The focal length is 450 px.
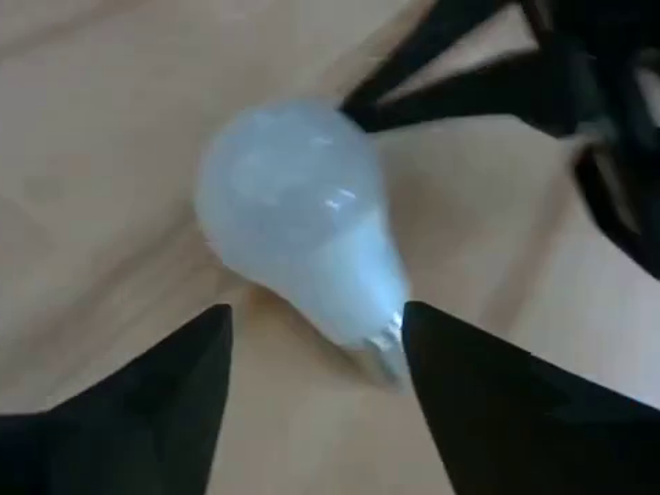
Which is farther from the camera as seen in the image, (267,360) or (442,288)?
(442,288)

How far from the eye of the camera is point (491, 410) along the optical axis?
0.244ft

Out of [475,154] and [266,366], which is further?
[475,154]

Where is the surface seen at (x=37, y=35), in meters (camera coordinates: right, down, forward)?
(-0.116, -0.084, 0.165)

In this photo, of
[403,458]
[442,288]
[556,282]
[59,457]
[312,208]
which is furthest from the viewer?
[556,282]

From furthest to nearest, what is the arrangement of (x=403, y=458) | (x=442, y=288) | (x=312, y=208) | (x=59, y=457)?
(x=442, y=288) → (x=403, y=458) → (x=312, y=208) → (x=59, y=457)

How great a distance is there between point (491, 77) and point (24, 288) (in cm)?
16.1

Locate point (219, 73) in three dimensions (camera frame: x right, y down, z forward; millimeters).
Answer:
(-49, -77, 193)

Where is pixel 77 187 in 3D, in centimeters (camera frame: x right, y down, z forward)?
(-8.7, -2.1, 14.6)

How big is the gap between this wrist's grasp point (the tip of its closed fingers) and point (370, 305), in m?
0.036

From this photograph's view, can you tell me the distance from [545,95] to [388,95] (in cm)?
5.0

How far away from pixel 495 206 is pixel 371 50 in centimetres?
10.5

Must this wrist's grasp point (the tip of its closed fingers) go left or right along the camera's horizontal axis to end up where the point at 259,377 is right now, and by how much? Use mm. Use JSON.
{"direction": "left", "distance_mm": 23}

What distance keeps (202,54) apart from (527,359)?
18.0cm

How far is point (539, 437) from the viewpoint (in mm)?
64

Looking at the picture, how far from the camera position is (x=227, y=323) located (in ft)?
0.314

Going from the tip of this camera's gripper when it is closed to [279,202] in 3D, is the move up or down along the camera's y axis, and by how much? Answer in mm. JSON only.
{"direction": "up", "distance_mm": 30}

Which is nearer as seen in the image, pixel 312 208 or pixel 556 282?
pixel 312 208

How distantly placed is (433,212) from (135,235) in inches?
5.03

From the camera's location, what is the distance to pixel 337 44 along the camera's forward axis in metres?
0.233

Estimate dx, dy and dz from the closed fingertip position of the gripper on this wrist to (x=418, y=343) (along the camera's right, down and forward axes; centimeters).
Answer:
(1.9, 0.3, -1.1)

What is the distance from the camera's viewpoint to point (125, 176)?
0.155m

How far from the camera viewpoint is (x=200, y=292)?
148mm

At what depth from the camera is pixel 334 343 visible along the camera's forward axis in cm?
16.0

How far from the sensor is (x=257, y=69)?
20.3 cm

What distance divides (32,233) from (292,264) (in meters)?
0.084

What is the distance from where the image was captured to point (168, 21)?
195mm
